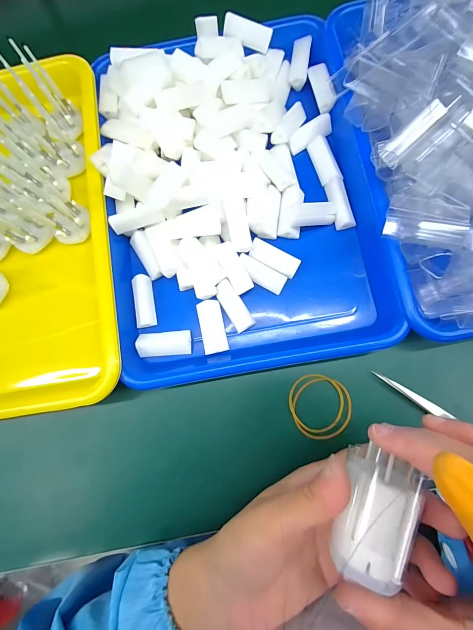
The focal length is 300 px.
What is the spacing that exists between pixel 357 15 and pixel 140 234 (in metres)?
0.298

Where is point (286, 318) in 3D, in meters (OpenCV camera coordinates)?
(0.045, 0.003, 0.268)

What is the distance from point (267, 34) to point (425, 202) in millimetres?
227

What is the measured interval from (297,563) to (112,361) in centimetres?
18.5

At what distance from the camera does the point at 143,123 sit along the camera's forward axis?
0.269 m

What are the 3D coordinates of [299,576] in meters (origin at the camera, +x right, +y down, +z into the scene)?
(0.038, 0.159, 0.183)

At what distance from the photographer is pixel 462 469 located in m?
0.104

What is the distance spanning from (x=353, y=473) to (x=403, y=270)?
161 millimetres

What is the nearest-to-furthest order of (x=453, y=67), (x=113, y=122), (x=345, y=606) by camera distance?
(x=345, y=606) < (x=453, y=67) < (x=113, y=122)

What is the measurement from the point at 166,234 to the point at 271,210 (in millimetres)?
97

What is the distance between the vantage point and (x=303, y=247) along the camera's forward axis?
277 millimetres

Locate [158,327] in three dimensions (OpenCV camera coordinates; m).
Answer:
(-0.071, 0.011, 0.272)

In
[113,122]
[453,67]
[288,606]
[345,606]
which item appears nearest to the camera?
[345,606]

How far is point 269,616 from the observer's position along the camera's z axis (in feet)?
0.555

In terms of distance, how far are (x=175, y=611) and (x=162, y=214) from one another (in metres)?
0.292

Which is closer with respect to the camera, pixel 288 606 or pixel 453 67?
pixel 288 606

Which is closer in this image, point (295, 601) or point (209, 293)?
point (295, 601)

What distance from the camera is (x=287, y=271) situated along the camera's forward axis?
269 millimetres

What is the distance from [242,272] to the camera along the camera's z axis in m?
0.261

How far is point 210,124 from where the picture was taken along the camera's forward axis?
27.9 centimetres

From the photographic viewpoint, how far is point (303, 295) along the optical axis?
270 mm

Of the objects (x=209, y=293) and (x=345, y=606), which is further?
(x=209, y=293)

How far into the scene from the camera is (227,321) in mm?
267
